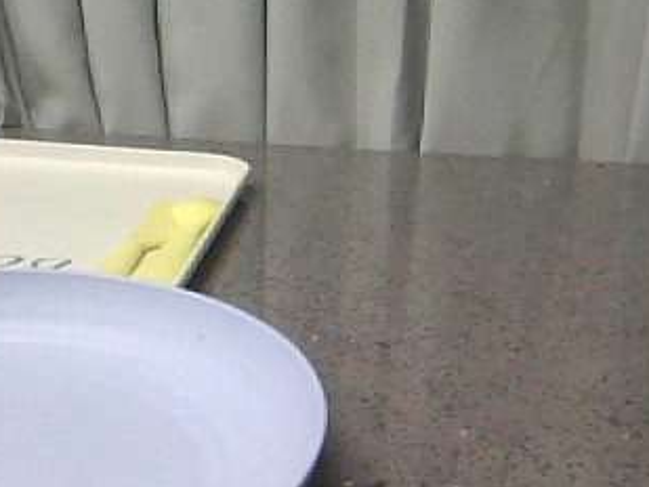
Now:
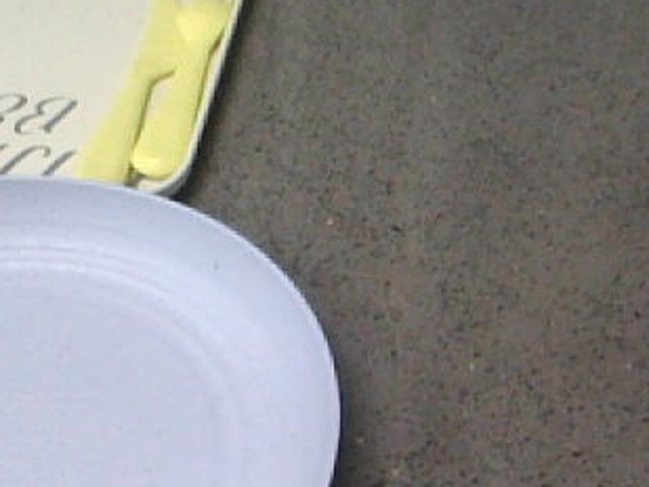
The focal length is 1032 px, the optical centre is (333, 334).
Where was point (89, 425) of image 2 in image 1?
[57, 466]
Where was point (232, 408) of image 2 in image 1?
[211, 450]
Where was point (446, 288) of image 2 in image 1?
[432, 382]
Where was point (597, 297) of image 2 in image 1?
[586, 389]
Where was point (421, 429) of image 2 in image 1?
[412, 478]
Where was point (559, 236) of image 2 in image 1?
[542, 350]
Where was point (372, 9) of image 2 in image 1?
[352, 217]
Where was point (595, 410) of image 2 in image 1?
[595, 466]
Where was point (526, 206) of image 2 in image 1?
[507, 332]
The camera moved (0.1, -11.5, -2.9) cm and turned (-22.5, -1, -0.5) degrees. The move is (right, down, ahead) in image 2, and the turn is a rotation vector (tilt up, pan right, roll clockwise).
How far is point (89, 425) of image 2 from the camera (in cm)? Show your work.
In image 1: (57, 466)
Lens distortion: small
Without the rotation = (57, 466) rotated by (22.5, 1, 0.5) degrees = (70, 51)
Parallax in y = 51 − 425 = -374 px
Pixels from centre = 51 − 334 = -283 px
Depth = (focal length × move down − pixels from centre × move ahead) ÷ parallax = (1032 × (-11.5) − (-283) × (-2.9)) ÷ (-374) = (-11868 − 820.7) ÷ (-374) = -12688.7 ÷ (-374) = 33.9 cm
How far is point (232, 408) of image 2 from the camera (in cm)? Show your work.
In image 1: (211, 450)
Lens distortion: small
Without the rotation = (211, 450) rotated by (22.5, 1, 0.5) degrees = (226, 36)
Parallax in y = 36 − 408 = -372 px
Pixels from centre = 36 − 334 = -298 px
Depth = (focal length × move down − pixels from centre × move ahead) ÷ parallax = (1032 × (-11.5) − (-298) × (-2.9)) ÷ (-372) = (-11868 − 864.2) ÷ (-372) = -12732.2 ÷ (-372) = 34.2 cm
